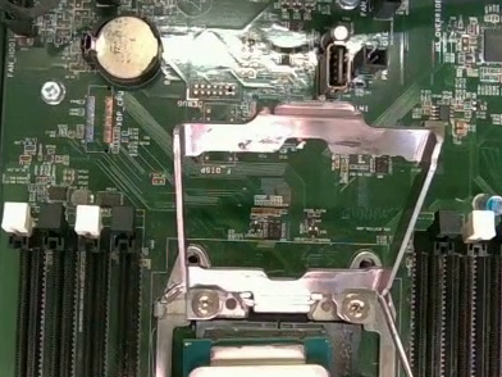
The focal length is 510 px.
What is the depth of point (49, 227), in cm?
14.4
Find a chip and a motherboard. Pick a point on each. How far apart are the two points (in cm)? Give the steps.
Chip: at (498, 39), depth ~ 16.8 cm
Motherboard: at (263, 134), depth ~ 11.4 cm
Offset in the image plane ~ 9.1 cm
Depth offset = 16.8 - 11.4 = 5.4 cm
Total distance = sqrt(offset in the image plane**2 + depth offset**2) = sqrt(9.1**2 + 5.4**2) = 10.6 cm
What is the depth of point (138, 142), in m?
0.164
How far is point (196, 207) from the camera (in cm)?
16.3
